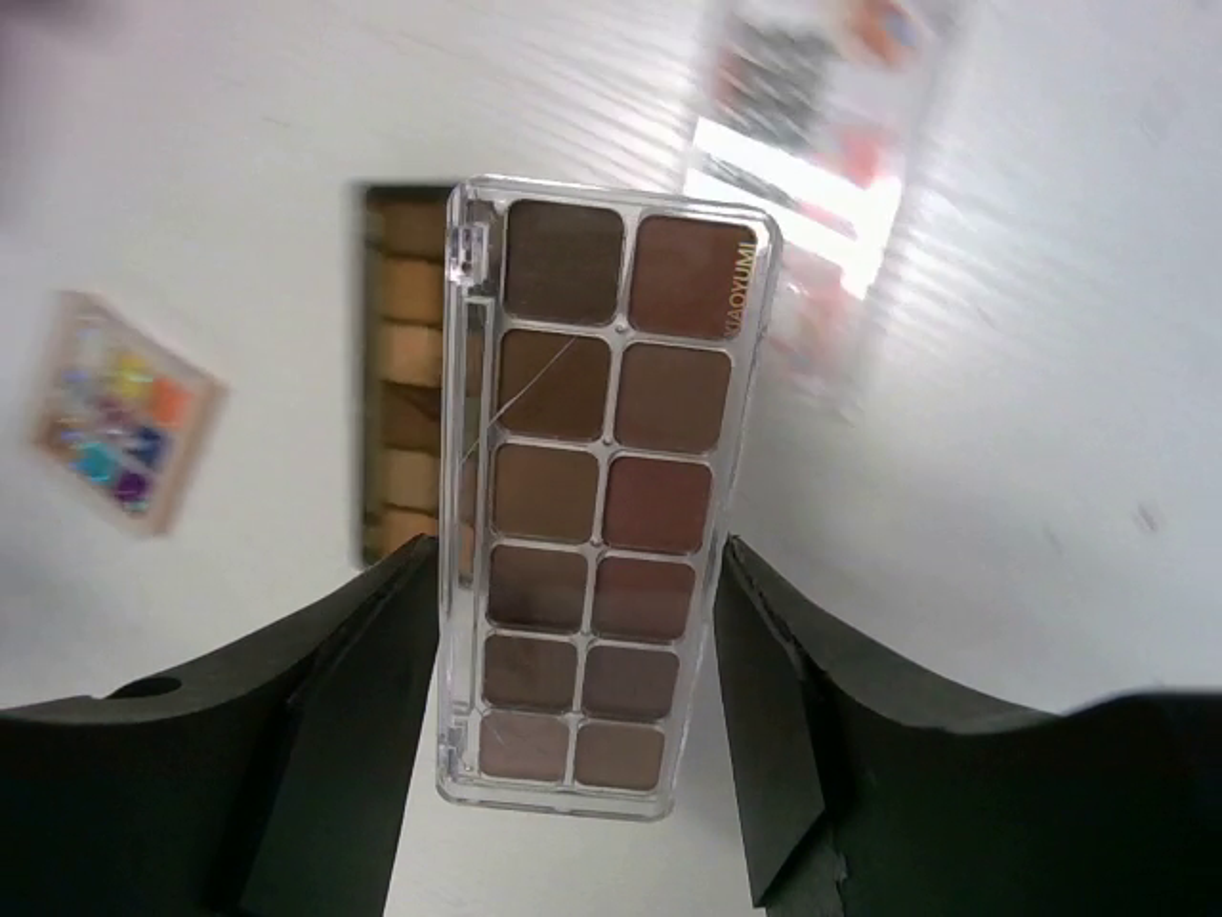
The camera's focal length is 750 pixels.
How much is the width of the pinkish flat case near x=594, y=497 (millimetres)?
52 millimetres.
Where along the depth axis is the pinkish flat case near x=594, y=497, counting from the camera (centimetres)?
13.4 centimetres.
